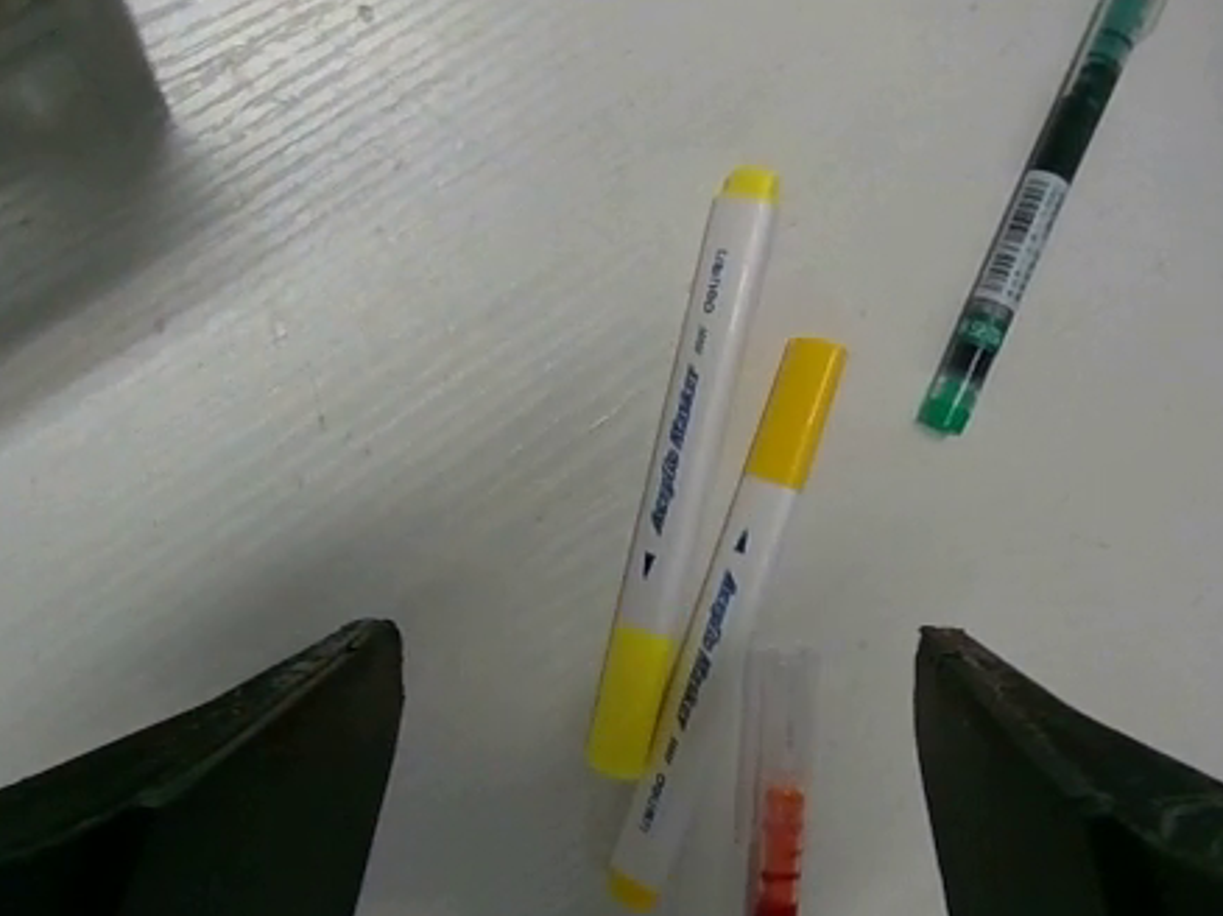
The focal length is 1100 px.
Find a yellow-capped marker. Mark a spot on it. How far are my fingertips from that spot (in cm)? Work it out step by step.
Where the fingertips would meet: at (651, 651), depth ≈ 14.9 cm
Yellow-capped marker: at (702, 705), depth ≈ 22.8 cm
Forward = object depth - fingertip depth = 22.8 - 14.9 = 7.9 cm
Right of the fingertips ≈ 0.8 cm
Down from the fingertips ≈ 2.0 cm
Total distance = √(forward² + right² + down²) = √(7.9² + 0.8² + 2.0²) = 8.2 cm
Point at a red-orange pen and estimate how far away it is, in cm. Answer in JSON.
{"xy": [783, 677], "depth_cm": 23.6}
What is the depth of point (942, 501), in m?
0.24
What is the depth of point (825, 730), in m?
0.24
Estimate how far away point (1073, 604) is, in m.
0.26
